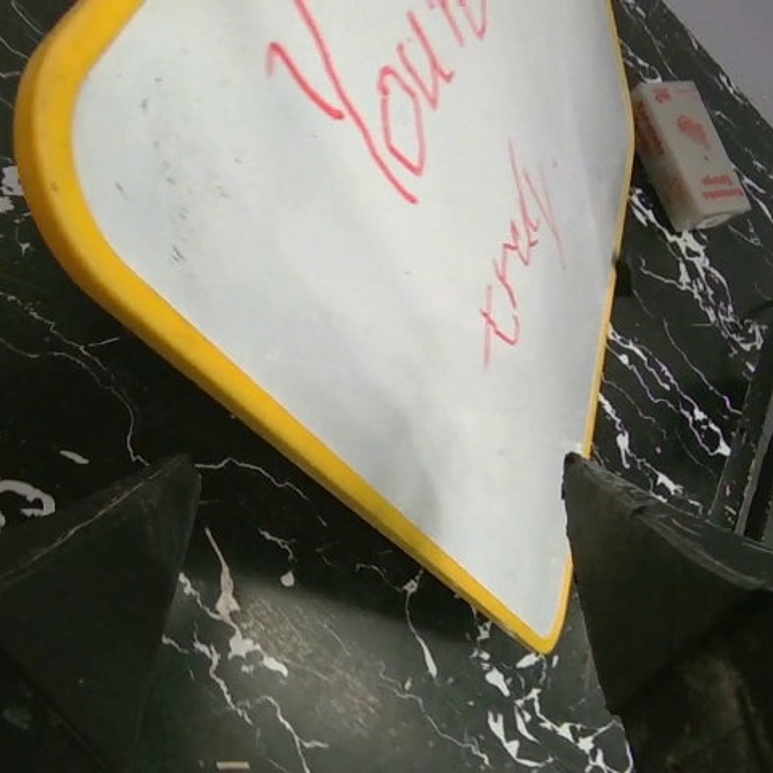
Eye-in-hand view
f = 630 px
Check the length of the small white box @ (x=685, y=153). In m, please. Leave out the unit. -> 0.122
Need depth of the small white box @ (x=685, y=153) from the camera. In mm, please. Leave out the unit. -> 460
